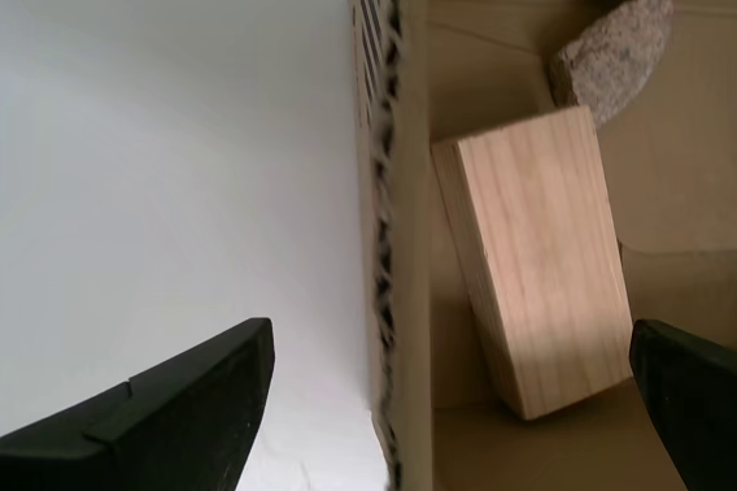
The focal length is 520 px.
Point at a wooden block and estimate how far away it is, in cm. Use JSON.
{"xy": [524, 186], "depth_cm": 20.3}
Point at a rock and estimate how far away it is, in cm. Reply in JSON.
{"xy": [602, 69], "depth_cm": 22.9}
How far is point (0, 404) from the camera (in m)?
0.207
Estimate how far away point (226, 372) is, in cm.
8.5
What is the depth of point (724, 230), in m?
0.279
